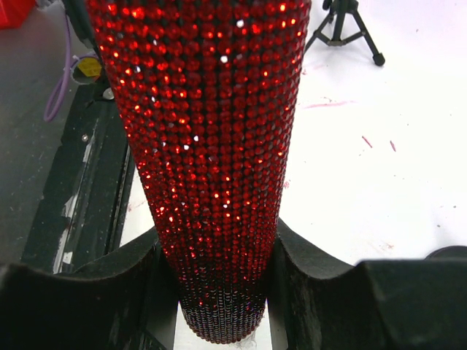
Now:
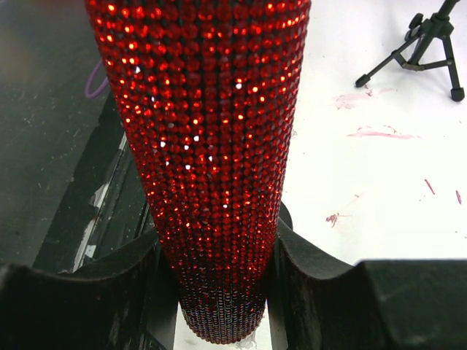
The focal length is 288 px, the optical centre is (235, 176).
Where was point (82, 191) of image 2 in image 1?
[53, 206]
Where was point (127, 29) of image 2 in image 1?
moved
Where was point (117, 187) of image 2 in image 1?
[86, 196]
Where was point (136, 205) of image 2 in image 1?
[105, 208]
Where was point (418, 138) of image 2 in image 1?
[351, 102]
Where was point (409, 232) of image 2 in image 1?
[354, 183]
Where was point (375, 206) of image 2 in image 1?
[321, 167]
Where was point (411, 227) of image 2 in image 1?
[355, 179]
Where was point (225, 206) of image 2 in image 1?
moved
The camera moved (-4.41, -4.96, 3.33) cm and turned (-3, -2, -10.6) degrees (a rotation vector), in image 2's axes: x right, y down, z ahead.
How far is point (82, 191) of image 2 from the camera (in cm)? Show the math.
In image 1: (53, 206)
Lens distortion: small
Without the rotation = (53, 206) rotated by (3, 2, 10.6) degrees = (66, 158)
Disparity in y = 158 - 191 = -33 px
Pixels from centre = 158 - 176 = -18 px
Depth = (focal length * move down - pixels from centre * move ahead) / disparity = (288 * (-4.96) - (-18) * 3.33) / (-33) = (-1428.48 - (-59.94)) / (-33) = -1368.54 / (-33) = 41.5 cm
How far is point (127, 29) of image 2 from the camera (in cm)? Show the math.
In image 1: it moved, so can't triangulate
Depth by eye: about 5.0 cm
